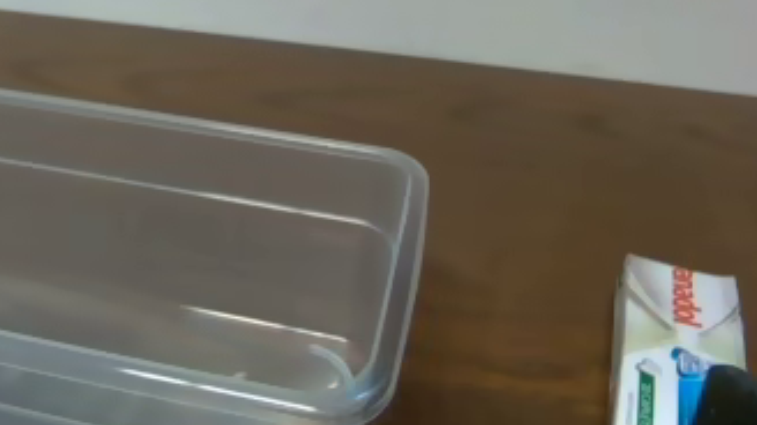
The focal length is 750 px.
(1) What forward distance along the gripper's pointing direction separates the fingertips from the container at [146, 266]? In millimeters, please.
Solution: 221 mm
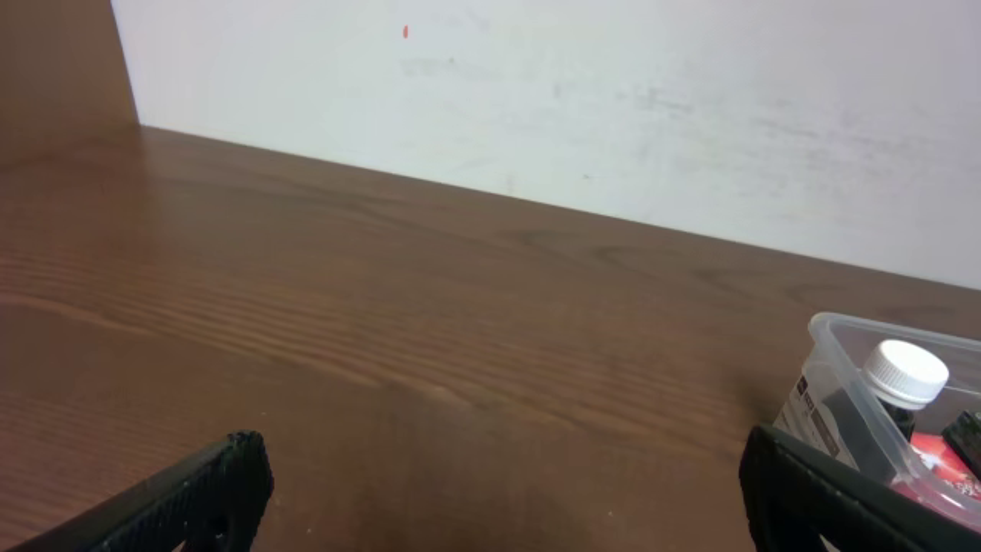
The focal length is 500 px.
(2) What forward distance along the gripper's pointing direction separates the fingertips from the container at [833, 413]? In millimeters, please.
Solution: 134 mm
